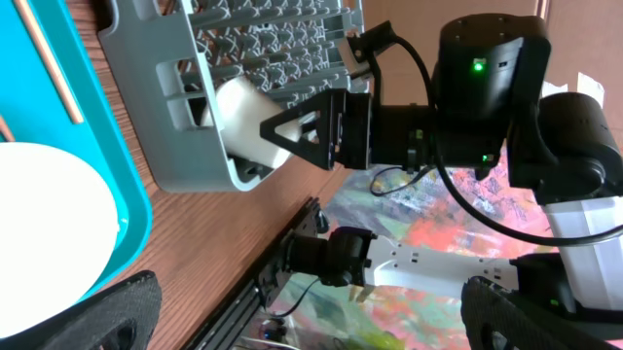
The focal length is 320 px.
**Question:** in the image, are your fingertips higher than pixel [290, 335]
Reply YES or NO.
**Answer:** YES

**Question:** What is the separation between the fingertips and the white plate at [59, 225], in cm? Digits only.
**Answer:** 23.5

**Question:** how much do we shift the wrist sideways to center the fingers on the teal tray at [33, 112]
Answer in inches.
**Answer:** left by 8.3

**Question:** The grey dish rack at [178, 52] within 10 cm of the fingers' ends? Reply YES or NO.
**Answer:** NO

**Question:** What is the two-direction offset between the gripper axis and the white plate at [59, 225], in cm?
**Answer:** left by 19.0, then down by 6.4

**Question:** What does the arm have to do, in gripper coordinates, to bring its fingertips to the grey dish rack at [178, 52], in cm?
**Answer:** left by 11.0, then up by 5.0, then forward by 20.7

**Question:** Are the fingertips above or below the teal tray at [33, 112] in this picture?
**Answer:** below

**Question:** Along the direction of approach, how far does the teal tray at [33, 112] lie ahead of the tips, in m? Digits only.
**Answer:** 0.162

